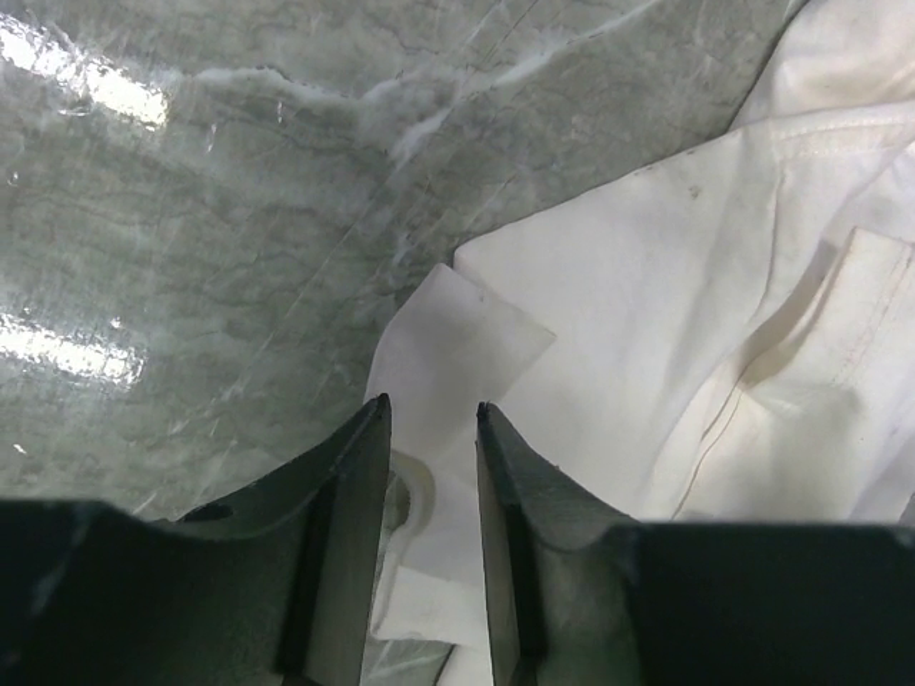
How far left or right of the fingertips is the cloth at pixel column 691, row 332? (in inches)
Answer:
3.5 in to the right to line up with the cloth at pixel column 691, row 332.
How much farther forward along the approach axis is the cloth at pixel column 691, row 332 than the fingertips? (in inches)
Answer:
Roughly 2.0 in ahead of the tips.
